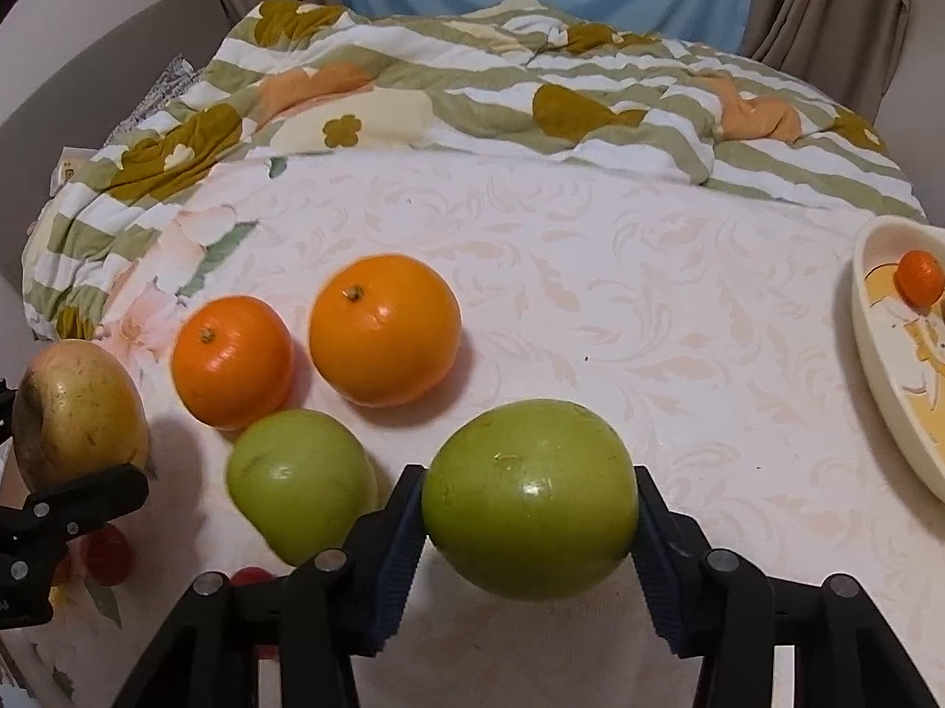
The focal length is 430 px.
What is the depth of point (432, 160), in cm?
25.2
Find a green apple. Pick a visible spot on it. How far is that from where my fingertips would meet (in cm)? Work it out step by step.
Where the fingertips would meet: pixel (527, 488), depth: about 12.9 cm
Green apple: pixel (528, 495), depth: about 9.1 cm
Forward = object depth - fingertip depth = 9.1 - 12.9 = -3.8 cm
Right of the fingertips: about 0.0 cm
Down from the fingertips: about -0.9 cm
Distance = sqrt(forward^2 + right^2 + down^2) = sqrt((-3.8)^2 + 0.0^2 + (-0.9)^2) = 3.9 cm
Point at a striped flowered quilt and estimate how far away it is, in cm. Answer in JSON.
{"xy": [512, 79], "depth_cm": 59.9}
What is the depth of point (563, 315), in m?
0.189
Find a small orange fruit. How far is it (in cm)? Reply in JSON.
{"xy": [387, 317], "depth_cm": 13.7}
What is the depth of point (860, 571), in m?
0.127
